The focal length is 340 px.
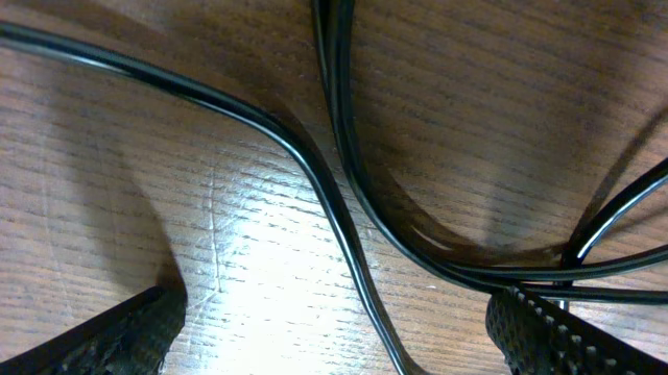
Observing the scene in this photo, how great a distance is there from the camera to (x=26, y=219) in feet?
0.27

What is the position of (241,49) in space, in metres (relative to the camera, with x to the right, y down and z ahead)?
(-0.020, -0.029, 0.070)

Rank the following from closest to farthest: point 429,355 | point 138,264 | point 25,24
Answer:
point 25,24 < point 138,264 < point 429,355

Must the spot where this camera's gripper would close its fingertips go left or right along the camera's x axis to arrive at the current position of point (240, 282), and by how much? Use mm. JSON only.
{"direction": "left", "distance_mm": 26}

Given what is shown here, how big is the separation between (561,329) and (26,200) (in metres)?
0.12

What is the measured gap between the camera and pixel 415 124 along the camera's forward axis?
0.08 m

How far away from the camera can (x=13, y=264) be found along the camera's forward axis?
8.6 cm

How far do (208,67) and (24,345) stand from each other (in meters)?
0.10

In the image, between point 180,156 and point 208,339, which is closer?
point 180,156

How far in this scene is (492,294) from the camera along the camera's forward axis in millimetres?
107

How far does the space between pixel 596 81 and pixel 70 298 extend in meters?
0.15

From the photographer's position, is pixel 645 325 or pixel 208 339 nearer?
pixel 208 339

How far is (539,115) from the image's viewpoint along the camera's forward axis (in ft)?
0.28

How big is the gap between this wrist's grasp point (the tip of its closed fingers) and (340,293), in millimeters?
7

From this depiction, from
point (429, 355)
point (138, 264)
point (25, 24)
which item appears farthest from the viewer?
point (429, 355)

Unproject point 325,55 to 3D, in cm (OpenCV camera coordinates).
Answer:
(-0.2, -2.8, 7.2)

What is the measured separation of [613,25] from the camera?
7.7 centimetres

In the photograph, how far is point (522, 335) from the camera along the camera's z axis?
8.2cm

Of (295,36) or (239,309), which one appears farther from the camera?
(239,309)

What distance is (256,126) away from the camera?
0.08 m

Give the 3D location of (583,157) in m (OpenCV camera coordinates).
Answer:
(0.067, -0.008, 0.091)

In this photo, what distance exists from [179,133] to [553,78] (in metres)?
0.09

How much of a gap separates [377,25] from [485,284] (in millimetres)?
81

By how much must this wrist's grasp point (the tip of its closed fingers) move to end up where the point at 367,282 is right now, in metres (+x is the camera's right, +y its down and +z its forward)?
(0.010, -0.006, 0.005)

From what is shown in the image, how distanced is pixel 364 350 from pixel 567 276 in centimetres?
6.8

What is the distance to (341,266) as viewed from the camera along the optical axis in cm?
9.7

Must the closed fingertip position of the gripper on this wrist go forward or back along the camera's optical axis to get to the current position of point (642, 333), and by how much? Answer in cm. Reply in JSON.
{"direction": "forward", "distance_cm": 3.2}
